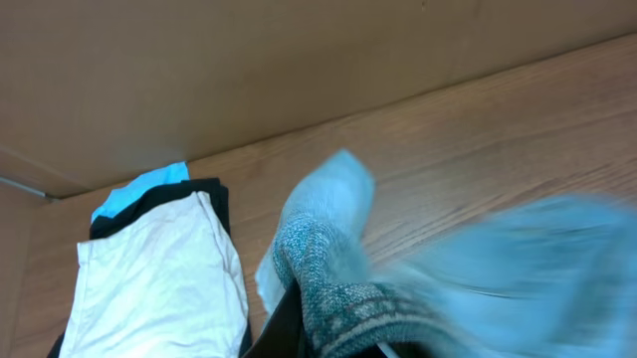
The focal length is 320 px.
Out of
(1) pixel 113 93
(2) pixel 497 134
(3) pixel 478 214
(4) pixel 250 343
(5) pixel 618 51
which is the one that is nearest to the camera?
(1) pixel 113 93

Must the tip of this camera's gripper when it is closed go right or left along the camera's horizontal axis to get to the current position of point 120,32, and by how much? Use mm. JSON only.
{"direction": "left", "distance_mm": 245}

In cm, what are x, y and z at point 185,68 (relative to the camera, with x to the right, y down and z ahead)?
(-19.6, -16.3, 47.0)

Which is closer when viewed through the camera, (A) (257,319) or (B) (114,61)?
(B) (114,61)

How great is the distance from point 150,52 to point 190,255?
323 mm

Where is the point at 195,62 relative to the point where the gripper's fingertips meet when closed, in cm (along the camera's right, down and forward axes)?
(-17.8, -20.4, 36.9)

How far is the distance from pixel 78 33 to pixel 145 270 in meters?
0.368

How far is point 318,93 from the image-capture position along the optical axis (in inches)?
23.58

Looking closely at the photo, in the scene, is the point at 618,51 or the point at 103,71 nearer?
the point at 103,71

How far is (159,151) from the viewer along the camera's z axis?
2.094 feet

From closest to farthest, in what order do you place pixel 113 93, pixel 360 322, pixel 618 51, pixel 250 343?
pixel 360 322 → pixel 113 93 → pixel 250 343 → pixel 618 51

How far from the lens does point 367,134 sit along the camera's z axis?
663 millimetres

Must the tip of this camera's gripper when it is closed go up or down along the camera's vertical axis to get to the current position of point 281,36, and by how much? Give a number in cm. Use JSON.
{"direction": "up", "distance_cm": 23.9}

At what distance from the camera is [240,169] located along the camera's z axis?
2.191 feet

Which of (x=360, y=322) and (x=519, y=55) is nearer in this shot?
(x=360, y=322)

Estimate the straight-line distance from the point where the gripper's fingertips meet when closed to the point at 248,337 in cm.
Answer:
48.6

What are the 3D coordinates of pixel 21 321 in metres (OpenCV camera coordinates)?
(-0.540, 0.257, 0.581)

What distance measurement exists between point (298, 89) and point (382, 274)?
0.351 meters

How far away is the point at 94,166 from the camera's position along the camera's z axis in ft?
2.066

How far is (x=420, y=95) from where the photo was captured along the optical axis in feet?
2.258

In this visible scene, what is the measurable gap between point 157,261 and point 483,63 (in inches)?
28.33

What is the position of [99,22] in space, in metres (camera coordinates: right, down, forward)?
(-0.261, -0.186, 0.378)

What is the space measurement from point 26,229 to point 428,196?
0.807m

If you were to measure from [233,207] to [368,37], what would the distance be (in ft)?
1.284

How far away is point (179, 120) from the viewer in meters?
0.571

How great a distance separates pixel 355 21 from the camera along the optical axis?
0.470 metres

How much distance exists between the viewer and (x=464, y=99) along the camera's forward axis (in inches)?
26.34
